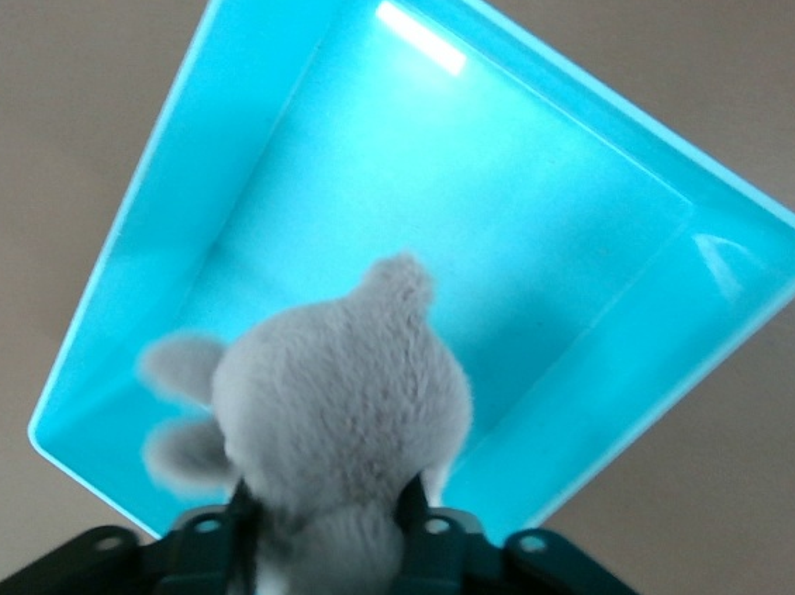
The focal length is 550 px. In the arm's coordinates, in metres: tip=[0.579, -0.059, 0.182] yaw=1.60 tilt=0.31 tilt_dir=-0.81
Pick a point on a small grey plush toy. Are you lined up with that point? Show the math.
Small grey plush toy: pixel (338, 402)
Going straight down, the gripper lands at: (334, 503)
Offset right in the picture ~ 0.009 m
Offset up in the picture ~ 0.045 m
Picture right, in the arm's axes = (cos(yaw), sin(yaw)) = (cos(1.60), sin(1.60)) = (-0.029, 1.000)
Picture up, in the arm's axes = (-sin(yaw), cos(yaw)) = (-1.000, -0.029)
Move = offset right * picture right + offset up * picture up = 0.009 * (-0.029, 1.000) + 0.045 * (-1.000, -0.029) = (-0.045, 0.008) m
Target = tip + move = (0.579, -0.059) + (-0.045, 0.008) = (0.534, -0.051) m
Distance to move = sqrt((-0.045)**2 + 0.008**2) = 0.046 m
Lined up (within 0.02 m)? 0.046 >= 0.02, so no
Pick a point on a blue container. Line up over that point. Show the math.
Blue container: pixel (359, 114)
Going straight down, the gripper lands at: (334, 503)
Offset right in the picture ~ -0.036 m, ignoring height (the point only appears right of the landing spot because of the viewpoint)
Offset up in the picture ~ 0.117 m
Picture right, in the arm's axes = (cos(yaw), sin(yaw)) = (cos(1.60), sin(1.60)) = (-0.029, 1.000)
Picture up, in the arm's axes = (-sin(yaw), cos(yaw)) = (-1.000, -0.029)
Move = offset right * picture right + offset up * picture up = -0.036 * (-0.029, 1.000) + 0.117 * (-1.000, -0.029) = (-0.116, -0.039) m
Target = tip + move = (0.579, -0.059) + (-0.116, -0.039) = (0.463, -0.098) m
Distance to move = sqrt((-0.116)**2 + (-0.039)**2) = 0.122 m
Lined up to begin with (within 0.02 m)? 0.122 >= 0.02, so no
